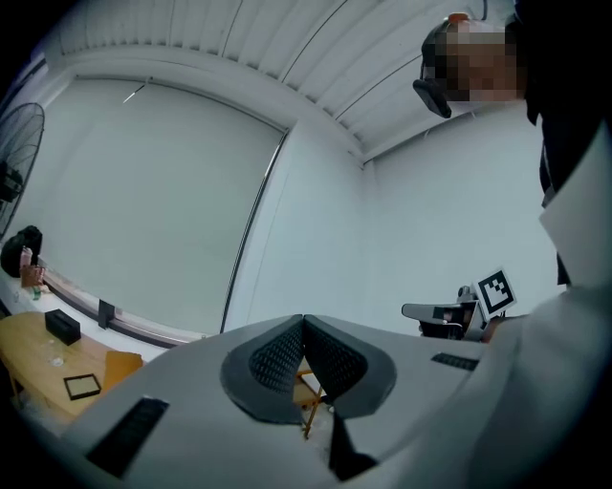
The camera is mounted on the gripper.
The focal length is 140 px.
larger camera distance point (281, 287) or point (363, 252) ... point (363, 252)
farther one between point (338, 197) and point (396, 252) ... point (338, 197)
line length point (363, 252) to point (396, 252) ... 0.341 m
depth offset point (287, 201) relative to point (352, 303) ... -0.222 m
